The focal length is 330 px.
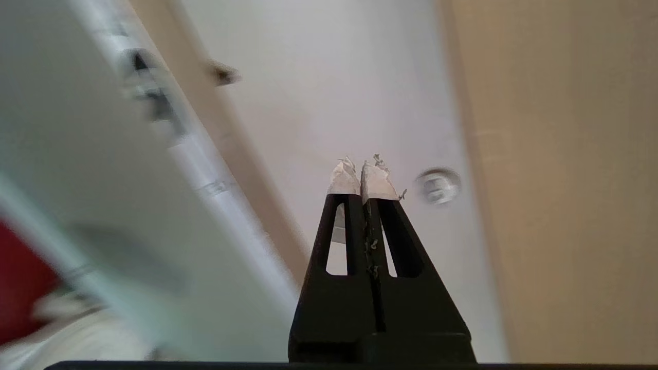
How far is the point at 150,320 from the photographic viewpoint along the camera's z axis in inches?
25.22

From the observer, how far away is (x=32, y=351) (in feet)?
1.849

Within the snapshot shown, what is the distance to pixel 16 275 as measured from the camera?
62.8 centimetres

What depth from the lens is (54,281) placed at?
67.3cm

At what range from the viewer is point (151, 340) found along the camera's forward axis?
0.667 metres

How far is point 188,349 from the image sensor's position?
2.159 feet

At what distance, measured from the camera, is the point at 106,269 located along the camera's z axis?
0.579 metres

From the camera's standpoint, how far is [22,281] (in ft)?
2.081

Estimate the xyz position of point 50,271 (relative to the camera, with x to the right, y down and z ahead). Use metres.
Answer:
(-0.570, 0.173, 0.674)

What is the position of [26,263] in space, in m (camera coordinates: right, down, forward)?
(-0.589, 0.151, 0.643)
